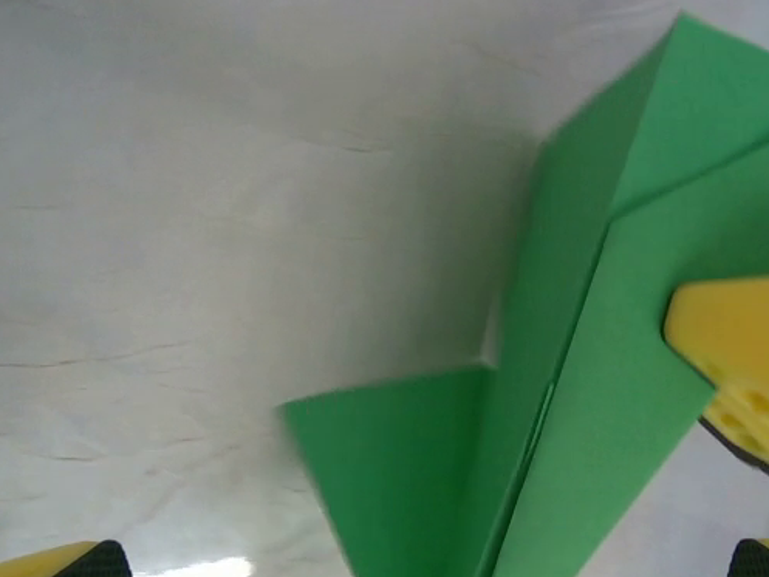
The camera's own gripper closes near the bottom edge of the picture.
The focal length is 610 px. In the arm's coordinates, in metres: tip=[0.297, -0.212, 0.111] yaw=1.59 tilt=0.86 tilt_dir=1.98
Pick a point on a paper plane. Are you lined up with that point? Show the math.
Paper plane: at (601, 433)
Where the gripper would land, going straight down: (159, 440)
Error right in the picture: about 0.073 m
Error up in the picture: about 0.003 m
Picture right, in the arm's axes = (cos(yaw), sin(yaw)) = (cos(1.59), sin(1.59)) = (-0.019, 1.000)
Picture up, in the arm's axes = (-sin(yaw), cos(yaw)) = (-1.000, -0.019)
Move = error right * picture right + error up * picture up = 0.073 * (-0.019, 1.000) + 0.003 * (-1.000, -0.019) = (-0.004, 0.073) m
Target = tip + move = (0.297, -0.212) + (-0.004, 0.073) = (0.293, -0.139) m
Length of the move = sqrt((-0.004)^2 + 0.073^2) = 0.073 m
Lined up (within 0.02 m)? 0.073 >= 0.02, so no
